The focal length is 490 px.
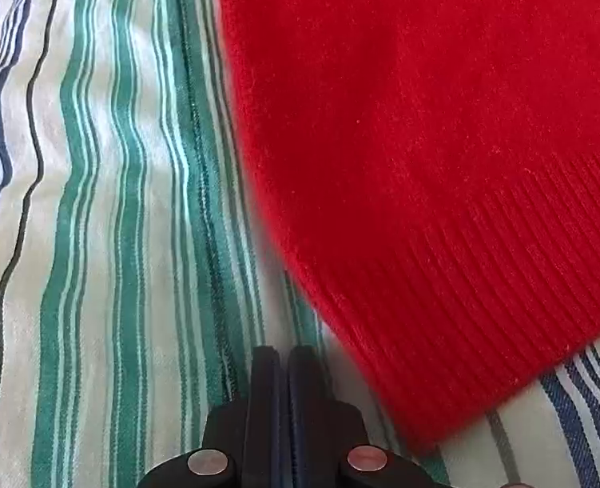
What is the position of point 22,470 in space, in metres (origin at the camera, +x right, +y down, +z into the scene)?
(-0.074, 0.062, 0.107)

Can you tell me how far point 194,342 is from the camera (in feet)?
0.390

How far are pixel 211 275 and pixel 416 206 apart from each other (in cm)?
5.7

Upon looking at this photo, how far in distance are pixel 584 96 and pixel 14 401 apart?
7.66 inches

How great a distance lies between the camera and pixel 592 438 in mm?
97

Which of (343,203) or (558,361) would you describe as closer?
(558,361)

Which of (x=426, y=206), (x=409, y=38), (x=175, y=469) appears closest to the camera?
(x=175, y=469)

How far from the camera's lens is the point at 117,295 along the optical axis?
0.411ft

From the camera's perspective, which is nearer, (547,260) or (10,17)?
(547,260)

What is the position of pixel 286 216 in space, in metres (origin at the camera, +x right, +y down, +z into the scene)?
(-0.004, -0.007, 0.129)

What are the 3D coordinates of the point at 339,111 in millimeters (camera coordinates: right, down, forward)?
(12, -39, 143)

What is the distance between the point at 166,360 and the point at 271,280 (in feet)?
0.109

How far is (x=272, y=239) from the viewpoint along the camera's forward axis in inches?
5.03

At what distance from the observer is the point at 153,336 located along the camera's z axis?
4.73 inches

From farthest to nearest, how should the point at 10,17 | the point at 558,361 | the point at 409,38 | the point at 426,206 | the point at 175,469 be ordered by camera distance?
the point at 10,17 > the point at 409,38 > the point at 426,206 > the point at 558,361 > the point at 175,469

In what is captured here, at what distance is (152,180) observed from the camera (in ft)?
0.460

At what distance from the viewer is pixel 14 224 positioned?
13.7 cm

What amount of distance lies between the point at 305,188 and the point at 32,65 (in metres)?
0.130

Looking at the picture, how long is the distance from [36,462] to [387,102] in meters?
0.144

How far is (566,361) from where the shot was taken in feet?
0.345

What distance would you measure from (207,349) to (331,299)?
0.033 metres

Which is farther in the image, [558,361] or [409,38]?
[409,38]

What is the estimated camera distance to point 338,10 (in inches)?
6.27
